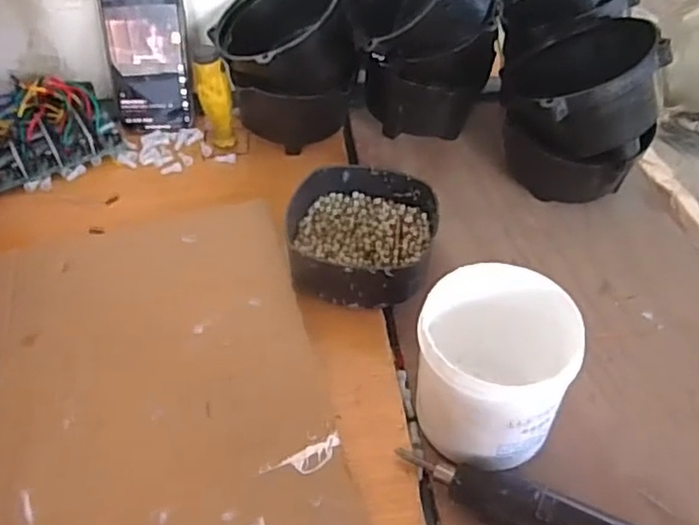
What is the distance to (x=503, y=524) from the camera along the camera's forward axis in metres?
0.39

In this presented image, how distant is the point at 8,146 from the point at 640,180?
0.62m

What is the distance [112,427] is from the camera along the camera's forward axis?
1.442 ft

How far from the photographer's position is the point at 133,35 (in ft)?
2.13

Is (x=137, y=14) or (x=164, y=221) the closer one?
(x=164, y=221)

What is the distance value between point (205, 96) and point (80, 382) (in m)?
0.29

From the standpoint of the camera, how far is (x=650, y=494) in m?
0.43

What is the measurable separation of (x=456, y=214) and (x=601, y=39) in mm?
205

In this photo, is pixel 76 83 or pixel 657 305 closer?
pixel 657 305

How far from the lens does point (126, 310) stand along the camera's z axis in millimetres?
504

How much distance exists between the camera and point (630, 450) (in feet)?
1.47

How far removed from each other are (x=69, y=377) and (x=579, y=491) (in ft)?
1.18

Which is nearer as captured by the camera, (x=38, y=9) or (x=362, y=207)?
(x=362, y=207)

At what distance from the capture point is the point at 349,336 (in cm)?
49.4

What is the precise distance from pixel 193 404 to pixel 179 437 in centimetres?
2.5

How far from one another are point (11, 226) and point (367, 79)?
0.37 m

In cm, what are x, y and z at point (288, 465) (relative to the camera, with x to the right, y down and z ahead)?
(-3.9, 12.9, 41.4)

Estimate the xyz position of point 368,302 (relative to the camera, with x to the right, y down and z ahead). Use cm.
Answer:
(1.5, 3.1, 50.2)

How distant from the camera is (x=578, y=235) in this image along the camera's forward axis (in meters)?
0.59

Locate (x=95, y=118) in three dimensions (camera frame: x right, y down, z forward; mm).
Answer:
(-260, -147, 667)

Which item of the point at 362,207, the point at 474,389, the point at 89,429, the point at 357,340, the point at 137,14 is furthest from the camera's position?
the point at 137,14

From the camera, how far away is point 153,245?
555 mm

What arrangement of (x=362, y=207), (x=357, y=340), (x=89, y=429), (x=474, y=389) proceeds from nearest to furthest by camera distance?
(x=474, y=389) < (x=89, y=429) < (x=357, y=340) < (x=362, y=207)
